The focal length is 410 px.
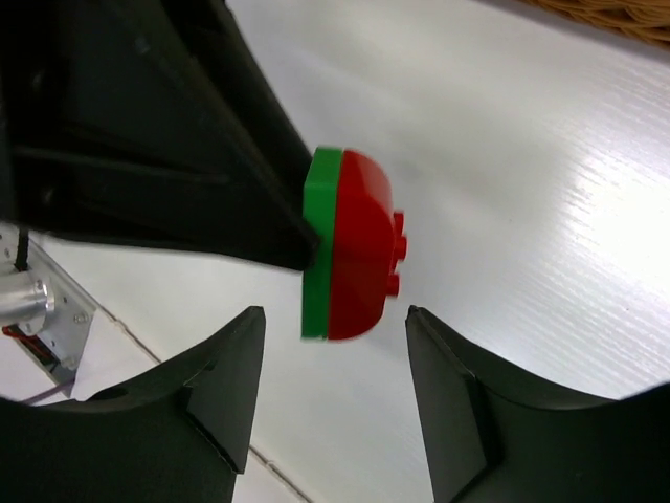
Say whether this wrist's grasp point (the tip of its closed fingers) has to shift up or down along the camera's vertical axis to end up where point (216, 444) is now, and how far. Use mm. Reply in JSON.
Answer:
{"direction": "down", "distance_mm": 20}

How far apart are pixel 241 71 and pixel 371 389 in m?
0.225

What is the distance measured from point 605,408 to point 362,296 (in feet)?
0.324

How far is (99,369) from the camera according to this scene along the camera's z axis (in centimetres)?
41.6

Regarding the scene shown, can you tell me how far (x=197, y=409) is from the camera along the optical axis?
0.257 feet

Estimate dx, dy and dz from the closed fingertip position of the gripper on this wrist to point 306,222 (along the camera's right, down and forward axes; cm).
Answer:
(-0.8, -3.2, -2.7)

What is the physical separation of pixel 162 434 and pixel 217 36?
0.118m

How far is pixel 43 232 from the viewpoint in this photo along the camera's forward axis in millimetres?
106

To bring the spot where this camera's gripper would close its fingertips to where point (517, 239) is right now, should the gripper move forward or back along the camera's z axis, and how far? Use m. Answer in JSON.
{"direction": "forward", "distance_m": 0.086}

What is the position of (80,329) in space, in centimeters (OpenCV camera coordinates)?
(-26.8, 7.4, 41.6)

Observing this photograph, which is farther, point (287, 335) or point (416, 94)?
point (287, 335)

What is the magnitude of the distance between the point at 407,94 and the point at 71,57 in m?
0.192

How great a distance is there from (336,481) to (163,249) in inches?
10.51

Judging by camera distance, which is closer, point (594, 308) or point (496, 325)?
point (594, 308)

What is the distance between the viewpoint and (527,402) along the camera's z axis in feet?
0.210

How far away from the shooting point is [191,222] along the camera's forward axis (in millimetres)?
119

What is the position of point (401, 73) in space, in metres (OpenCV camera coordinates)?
(0.036, -0.111, 0.249)

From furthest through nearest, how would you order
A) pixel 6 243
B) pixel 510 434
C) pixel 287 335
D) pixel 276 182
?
pixel 6 243 → pixel 287 335 → pixel 276 182 → pixel 510 434

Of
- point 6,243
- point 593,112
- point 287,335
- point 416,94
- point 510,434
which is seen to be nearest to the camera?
point 510,434

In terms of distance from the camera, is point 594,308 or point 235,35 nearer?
point 235,35

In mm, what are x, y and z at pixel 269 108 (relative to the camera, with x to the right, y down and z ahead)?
(-25, -50, 140)

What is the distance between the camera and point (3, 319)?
40.2 cm

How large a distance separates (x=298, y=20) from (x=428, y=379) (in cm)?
25.2

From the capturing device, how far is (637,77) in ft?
0.658

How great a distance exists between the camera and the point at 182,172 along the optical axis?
0.356 feet

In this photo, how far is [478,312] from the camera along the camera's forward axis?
25.0 cm

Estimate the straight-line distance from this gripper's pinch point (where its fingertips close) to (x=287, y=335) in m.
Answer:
0.174
